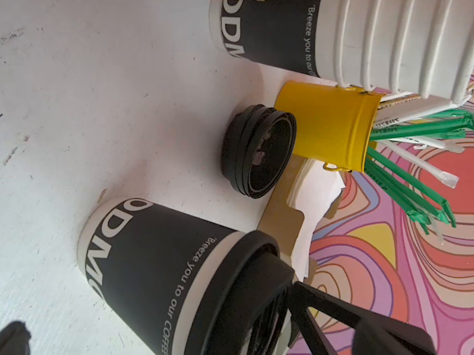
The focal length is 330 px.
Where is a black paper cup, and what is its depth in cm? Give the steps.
Pixel: (193, 281)
Edges: (135, 332), (253, 231)
Apparent span = √((253 - 135)² + (332 - 231)²) = 155 px
Physical span ≈ 8.1 cm
Distance = focal length · physical span / apparent span = 330 · 8.1 / 155 = 17.2 cm
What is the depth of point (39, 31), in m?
0.17
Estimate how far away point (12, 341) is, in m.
0.09
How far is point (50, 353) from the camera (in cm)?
21.9
